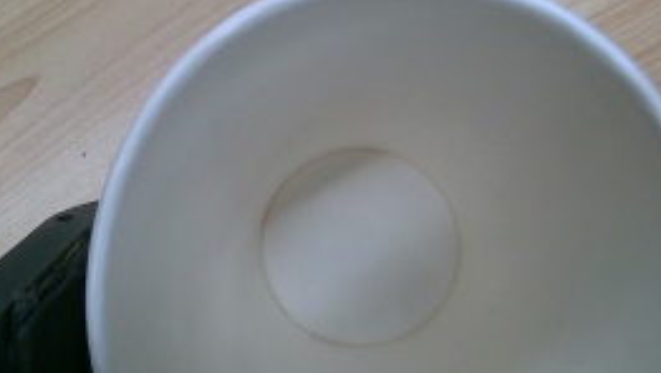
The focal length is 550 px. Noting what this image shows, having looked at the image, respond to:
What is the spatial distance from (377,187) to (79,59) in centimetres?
9.1

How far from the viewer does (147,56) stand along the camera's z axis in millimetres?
154

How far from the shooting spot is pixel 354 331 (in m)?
0.143

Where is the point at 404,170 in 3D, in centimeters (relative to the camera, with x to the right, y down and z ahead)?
(1.9, -0.4, 14.4)

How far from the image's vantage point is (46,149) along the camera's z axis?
0.149 metres

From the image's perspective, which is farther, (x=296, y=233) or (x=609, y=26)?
(x=609, y=26)

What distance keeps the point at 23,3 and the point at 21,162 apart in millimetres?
45

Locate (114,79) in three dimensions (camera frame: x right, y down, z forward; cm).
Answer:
(-6.1, -3.0, 15.2)

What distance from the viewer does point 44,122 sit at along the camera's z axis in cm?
15.0

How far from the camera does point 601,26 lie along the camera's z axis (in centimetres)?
16.7

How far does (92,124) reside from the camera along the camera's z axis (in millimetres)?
151

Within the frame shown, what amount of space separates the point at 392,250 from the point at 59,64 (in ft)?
0.347

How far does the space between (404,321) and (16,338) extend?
102 mm

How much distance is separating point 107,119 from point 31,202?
31mm

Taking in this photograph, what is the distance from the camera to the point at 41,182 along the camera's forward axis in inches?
5.84

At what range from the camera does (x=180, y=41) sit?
0.155 metres

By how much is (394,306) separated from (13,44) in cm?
12.8

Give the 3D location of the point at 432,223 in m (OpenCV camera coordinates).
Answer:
(0.027, 0.010, 0.145)

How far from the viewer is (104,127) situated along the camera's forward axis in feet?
0.496
